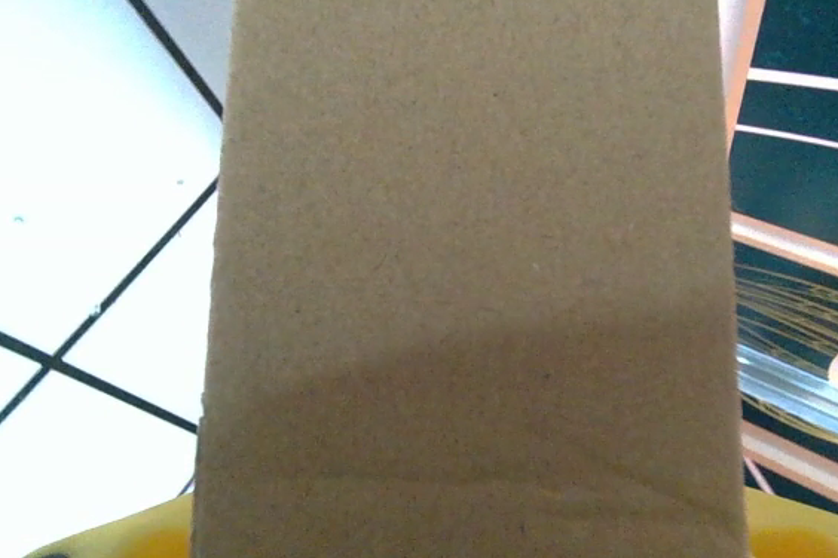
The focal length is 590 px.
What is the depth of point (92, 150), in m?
0.179
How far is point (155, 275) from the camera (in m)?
0.214
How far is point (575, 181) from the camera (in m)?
0.062
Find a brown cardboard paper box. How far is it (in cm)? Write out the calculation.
Pixel: (471, 420)
Opposite edges: (216, 273), (730, 271)
Span in pixels = sqrt((730 - 216)^2 + (273 - 271)^2) = 514 px
True span ≈ 5.3 cm
Distance = focal length * true span / span in pixels = 590 * 5.3 / 514 = 6.1 cm
